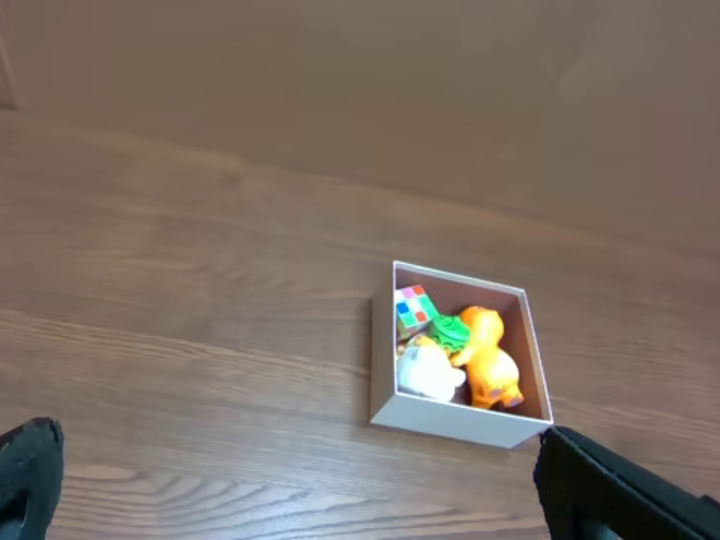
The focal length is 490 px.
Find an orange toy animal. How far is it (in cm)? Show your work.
Position in the image: (492, 369)
Opposite edges: (467, 309), (496, 401)
Size in the image = √((496 − 467)² + (401 − 309)²) = 96 px
Real size ≈ 12.9 cm
Depth = focal length × real size / size in the image = 490 × 12.9 / 96 = 65.8 cm
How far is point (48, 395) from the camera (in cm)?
54.1
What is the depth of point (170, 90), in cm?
75.7
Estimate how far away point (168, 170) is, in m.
0.788
